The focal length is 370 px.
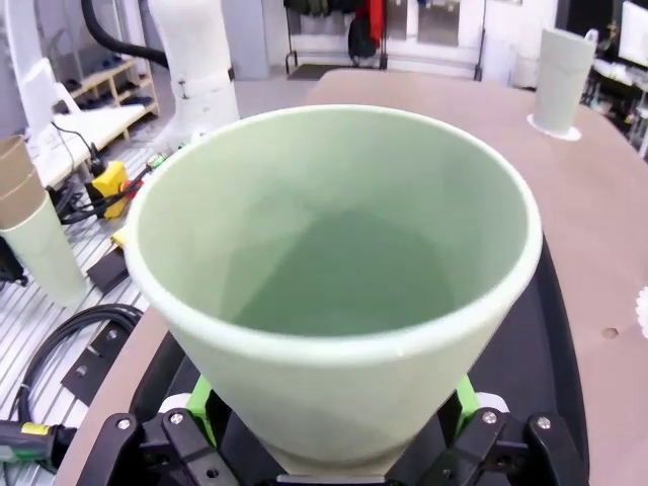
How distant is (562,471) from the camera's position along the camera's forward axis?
2.47 inches

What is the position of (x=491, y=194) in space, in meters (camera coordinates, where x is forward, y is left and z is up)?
(0.079, -0.039, 0.014)

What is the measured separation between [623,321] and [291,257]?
271mm

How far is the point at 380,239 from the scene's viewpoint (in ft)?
0.406

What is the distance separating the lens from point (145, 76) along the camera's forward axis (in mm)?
2806

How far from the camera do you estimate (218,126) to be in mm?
592

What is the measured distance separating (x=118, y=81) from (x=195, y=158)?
3369 millimetres

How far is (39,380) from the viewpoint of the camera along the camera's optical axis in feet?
1.149

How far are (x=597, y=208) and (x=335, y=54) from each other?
3850mm

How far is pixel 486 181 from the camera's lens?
80 mm

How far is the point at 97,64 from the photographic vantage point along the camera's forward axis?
2495mm

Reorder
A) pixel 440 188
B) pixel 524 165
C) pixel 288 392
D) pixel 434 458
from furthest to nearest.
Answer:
pixel 524 165, pixel 434 458, pixel 440 188, pixel 288 392

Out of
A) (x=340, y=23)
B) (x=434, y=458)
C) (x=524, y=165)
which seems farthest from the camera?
(x=340, y=23)

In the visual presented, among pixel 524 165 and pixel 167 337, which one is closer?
pixel 167 337

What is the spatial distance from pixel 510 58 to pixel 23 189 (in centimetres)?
383.6

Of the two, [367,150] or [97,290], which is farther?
[97,290]

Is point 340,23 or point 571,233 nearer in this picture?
point 571,233

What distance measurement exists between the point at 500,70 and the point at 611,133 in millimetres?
3223

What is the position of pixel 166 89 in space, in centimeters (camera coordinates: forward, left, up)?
(342.4, 172.8, 177.7)

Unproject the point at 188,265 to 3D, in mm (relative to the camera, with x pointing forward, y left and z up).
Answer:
(92, 36, -3)

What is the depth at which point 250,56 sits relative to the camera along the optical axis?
3.337m

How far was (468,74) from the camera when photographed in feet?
10.863

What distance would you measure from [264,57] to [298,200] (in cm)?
381.6
